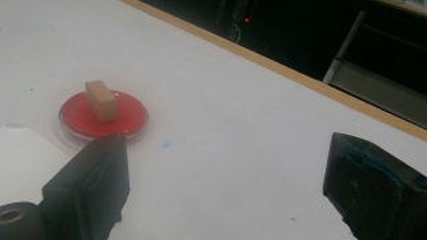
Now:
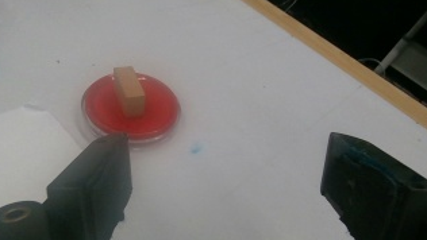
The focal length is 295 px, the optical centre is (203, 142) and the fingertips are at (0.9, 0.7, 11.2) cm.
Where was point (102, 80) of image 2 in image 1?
[75, 96]
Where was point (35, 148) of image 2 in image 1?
[22, 158]
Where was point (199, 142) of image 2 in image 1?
[168, 138]
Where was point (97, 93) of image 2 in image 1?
[73, 107]
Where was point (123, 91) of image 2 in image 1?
[96, 97]
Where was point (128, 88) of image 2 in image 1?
[101, 95]
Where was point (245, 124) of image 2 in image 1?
[206, 122]
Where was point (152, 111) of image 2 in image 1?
[123, 115]
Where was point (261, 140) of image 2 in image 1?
[222, 133]
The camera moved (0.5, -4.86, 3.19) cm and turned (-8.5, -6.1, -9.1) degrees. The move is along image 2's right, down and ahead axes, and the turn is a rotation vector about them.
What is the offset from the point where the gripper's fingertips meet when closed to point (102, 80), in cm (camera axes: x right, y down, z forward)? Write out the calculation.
Same point in image 1: (75, 96)
Lens distortion: small
With the camera's turn undone = (75, 96) rotated by (8.5, 6.1, 9.1) degrees = (119, 35)
Parallax in y = 35 - 80 = -45 px
Pixels from centre = 35 - 142 = -107 px
Depth = (focal length * move down - pixels from centre * move ahead) / parallax = (295 * (-4.86) - (-107) * 3.19) / (-45) = (-1433.7 - (-341.33)) / (-45) = -1092.37 / (-45) = 24.3 cm
Right of the camera ~ -8.4 cm
Down from the camera ~ -5.2 cm
From the fingertips = (right, down, depth) - fingertips = (-8.4, -5.2, 24.3) - (0.9, 0.7, 11.2) = (-9.3, -5.9, 13.1) cm
Is that point where the fingertips would close? no
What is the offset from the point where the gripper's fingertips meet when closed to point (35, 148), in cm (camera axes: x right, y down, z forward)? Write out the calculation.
Same point in image 1: (22, 158)
Lens distortion: small
With the camera's turn undone = (22, 158) rotated by (8.5, 6.1, 9.1) degrees = (64, 89)
Parallax in y = 89 - 148 = -59 px
Pixels from centre = 89 - 142 = -53 px
Depth = (focal length * move down - pixels from centre * move ahead) / parallax = (295 * (-4.86) - (-53) * 3.19) / (-59) = (-1433.7 - (-169.07)) / (-59) = -1264.63 / (-59) = 21.4 cm
Right of the camera = (x - centre x) * depth / focal length = (35 - 203) * 21.4 / 295 = -12.2 cm
Down from the camera = (y - centre y) * depth / focal length = (148 - 142) * 21.4 / 295 = 0.4 cm
From the fingertips = (right, down, depth) - fingertips = (-12.2, 0.4, 21.4) - (0.9, 0.7, 11.2) = (-13.1, -0.3, 10.2) cm
Is that point where the fingertips would close? no
